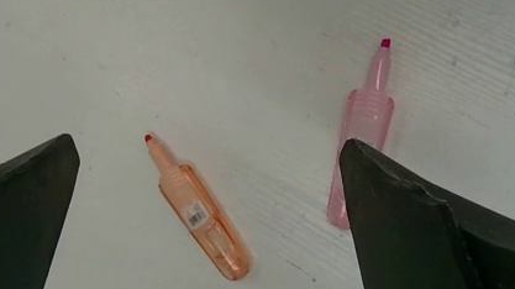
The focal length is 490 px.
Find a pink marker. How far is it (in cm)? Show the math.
Position in the image: (371, 108)
Edges: (343, 128), (385, 137)
Apparent size = √((385 - 343)² + (137 - 128)²) = 43 px
Physical size ≈ 2.5 cm
Distance = focal length × physical size / apparent size = 490 × 2.5 / 43 = 28.5 cm
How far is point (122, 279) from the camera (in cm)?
36.0
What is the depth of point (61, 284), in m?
0.382
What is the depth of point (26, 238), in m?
0.114
